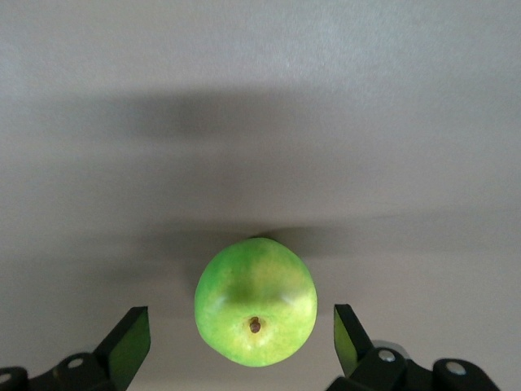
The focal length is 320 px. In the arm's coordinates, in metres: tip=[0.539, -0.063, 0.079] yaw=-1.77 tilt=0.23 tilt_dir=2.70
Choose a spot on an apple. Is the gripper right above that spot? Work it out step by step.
Apple: at (255, 301)
Where the gripper would land: (245, 286)
Gap right in the picture ≈ 0.006 m
Gap up in the picture ≈ -0.008 m
Picture right, in the arm's axes = (cos(yaw), sin(yaw)) = (cos(-1.77), sin(-1.77)) = (-0.198, -0.980)
Picture up, in the arm's axes = (-sin(yaw), cos(yaw)) = (0.980, -0.198)
Move = gap right × picture right + gap up × picture up = 0.006 × (-0.198, -0.980) + (-0.008) × (0.980, -0.198) = (-0.009, -0.004) m
Goal = tip + move = (0.539, -0.063) + (-0.009, -0.004) = (0.530, -0.067) m
Distance to move = √((-0.009)² + (-0.004)²) = 0.010 m
Lined up (within 0.02 m)? 0.010 < 0.02, so yes
